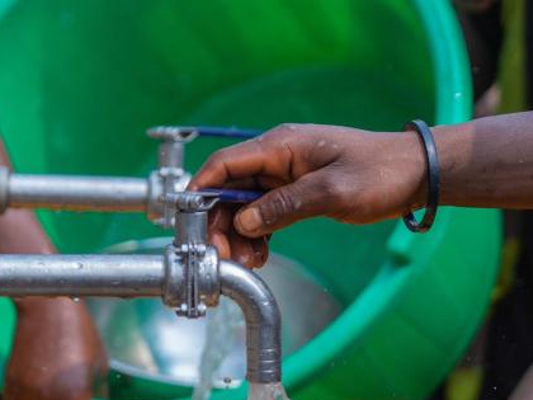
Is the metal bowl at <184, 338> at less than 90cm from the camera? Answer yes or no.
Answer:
No.
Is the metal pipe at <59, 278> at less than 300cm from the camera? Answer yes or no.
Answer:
Yes.
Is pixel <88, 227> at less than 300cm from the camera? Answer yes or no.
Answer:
Yes.
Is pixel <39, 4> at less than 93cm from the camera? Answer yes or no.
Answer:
No.
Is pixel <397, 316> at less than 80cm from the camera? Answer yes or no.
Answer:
No.
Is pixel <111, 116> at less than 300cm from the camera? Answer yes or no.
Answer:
Yes.
